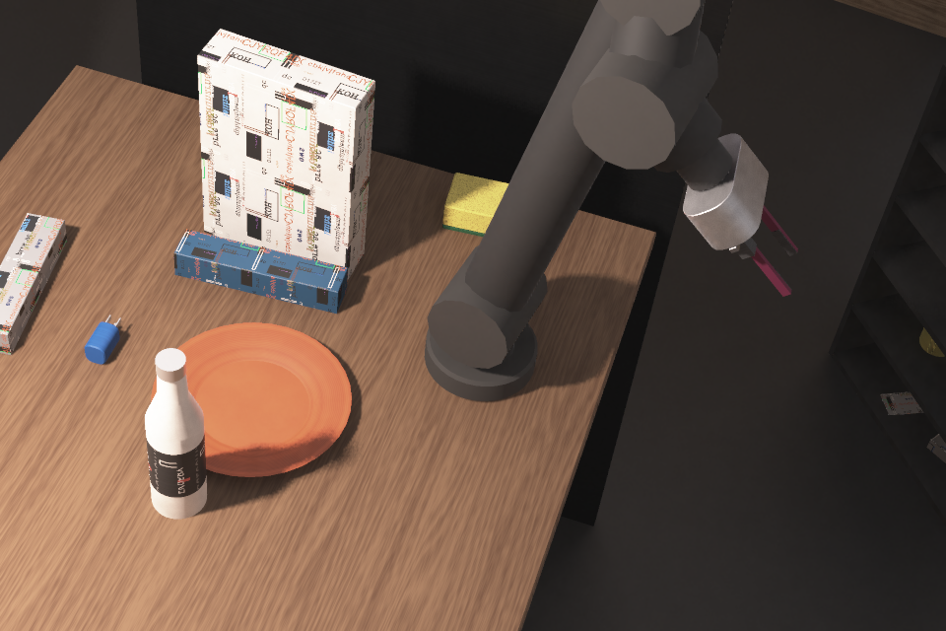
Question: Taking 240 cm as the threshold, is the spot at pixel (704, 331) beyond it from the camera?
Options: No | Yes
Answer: Yes

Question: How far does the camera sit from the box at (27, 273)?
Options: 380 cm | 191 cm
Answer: 191 cm

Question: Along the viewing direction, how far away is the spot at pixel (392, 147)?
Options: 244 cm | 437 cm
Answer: 244 cm

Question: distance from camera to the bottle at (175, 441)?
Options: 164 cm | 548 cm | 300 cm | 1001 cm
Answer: 164 cm

